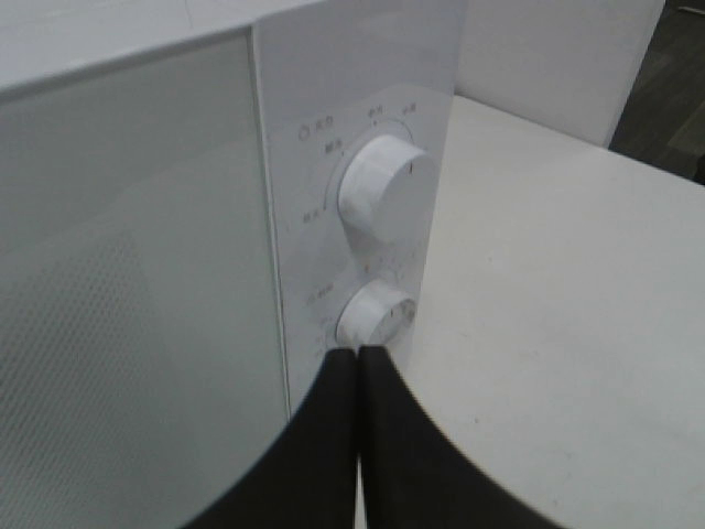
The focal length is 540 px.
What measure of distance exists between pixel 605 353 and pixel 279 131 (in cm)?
32.4

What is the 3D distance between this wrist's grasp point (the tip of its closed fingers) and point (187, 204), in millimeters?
80

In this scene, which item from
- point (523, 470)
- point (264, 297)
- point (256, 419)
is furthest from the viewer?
point (523, 470)

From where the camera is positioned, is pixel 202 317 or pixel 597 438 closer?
pixel 202 317

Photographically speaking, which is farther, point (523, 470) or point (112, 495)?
point (523, 470)

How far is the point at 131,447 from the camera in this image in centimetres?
19.3

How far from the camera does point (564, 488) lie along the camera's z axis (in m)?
0.329

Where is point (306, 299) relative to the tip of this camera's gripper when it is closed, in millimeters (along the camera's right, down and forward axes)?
(-20, -5, 124)

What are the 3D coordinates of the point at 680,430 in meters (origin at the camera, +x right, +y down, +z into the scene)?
(0.218, 0.126, 0.362)

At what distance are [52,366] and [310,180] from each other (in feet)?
0.345

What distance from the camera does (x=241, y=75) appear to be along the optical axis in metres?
0.162

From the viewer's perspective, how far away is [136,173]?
5.83 inches

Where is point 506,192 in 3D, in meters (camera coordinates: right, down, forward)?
(0.158, -0.049, 0.552)

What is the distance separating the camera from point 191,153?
0.160 meters

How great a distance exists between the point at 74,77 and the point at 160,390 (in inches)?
4.41

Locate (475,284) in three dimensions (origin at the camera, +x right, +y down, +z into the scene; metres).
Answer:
(0.103, 0.037, 0.447)

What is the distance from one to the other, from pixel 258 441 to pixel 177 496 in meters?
0.045

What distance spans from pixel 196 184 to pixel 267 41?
1.89 inches

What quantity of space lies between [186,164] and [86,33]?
0.041 meters

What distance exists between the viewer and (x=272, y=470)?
7.4 centimetres

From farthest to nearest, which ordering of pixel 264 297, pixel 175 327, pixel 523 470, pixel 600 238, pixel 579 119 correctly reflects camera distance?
pixel 579 119 → pixel 600 238 → pixel 523 470 → pixel 264 297 → pixel 175 327

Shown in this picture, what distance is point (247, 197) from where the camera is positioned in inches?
7.30

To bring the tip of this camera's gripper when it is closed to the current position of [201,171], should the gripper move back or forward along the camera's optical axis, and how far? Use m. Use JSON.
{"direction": "forward", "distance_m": 0.044}

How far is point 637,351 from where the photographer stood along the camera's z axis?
0.406 m

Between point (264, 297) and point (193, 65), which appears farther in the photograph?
point (264, 297)

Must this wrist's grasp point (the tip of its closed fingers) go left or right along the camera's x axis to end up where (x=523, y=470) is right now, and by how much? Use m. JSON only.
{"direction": "right", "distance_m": 0.106}

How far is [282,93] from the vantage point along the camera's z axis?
178mm
